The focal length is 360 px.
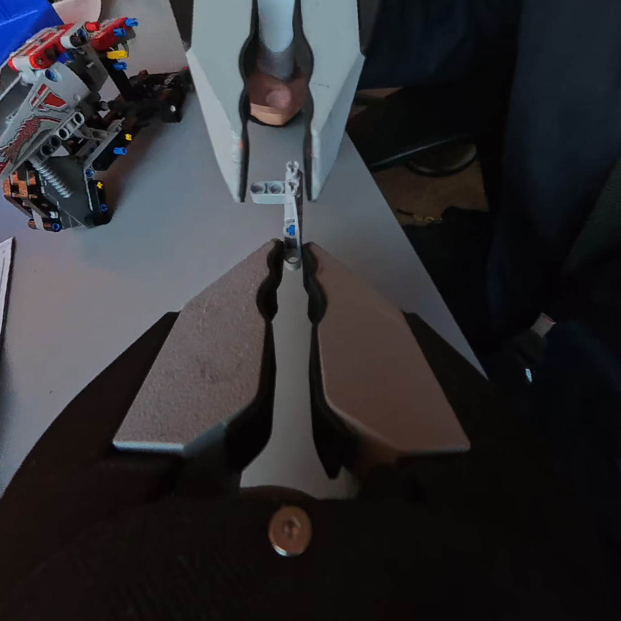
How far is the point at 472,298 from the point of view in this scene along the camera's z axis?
0.960ft

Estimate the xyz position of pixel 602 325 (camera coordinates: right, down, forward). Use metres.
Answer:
(0.142, 0.005, 0.185)

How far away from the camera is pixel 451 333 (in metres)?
0.17

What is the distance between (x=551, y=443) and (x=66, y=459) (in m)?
0.23

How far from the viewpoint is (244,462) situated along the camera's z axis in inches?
3.03

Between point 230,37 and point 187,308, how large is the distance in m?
0.12

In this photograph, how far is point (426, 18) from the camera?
0.25 meters

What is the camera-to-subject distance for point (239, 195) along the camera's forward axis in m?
0.14

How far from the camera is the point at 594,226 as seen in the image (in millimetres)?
181

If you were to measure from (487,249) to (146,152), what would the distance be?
301 millimetres

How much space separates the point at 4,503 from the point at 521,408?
0.804 ft

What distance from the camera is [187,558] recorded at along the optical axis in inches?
1.95

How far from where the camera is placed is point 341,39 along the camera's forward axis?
0.14 metres

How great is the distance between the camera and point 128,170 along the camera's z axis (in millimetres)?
276

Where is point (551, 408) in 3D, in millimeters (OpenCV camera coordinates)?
(130, 51, 209)

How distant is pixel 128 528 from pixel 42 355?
0.22 metres

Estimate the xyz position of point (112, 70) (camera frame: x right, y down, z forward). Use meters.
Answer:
(-0.149, -0.183, 0.248)

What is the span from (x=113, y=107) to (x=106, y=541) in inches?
11.73
